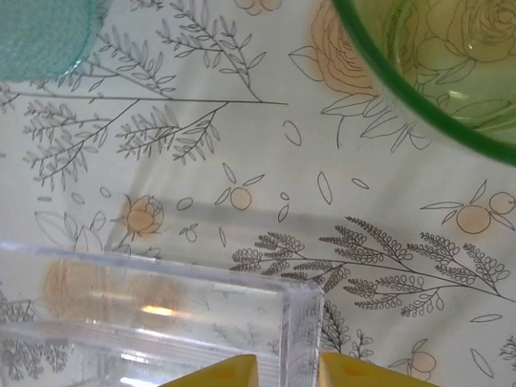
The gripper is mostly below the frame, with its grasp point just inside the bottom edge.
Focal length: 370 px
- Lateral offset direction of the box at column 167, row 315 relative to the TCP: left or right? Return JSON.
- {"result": "left"}
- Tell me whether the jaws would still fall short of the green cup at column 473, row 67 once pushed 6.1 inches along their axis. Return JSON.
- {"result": false}
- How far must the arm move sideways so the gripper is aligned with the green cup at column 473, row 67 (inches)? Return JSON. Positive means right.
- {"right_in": 2.5}
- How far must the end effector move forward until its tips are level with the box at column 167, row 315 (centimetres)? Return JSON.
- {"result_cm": 7.2}
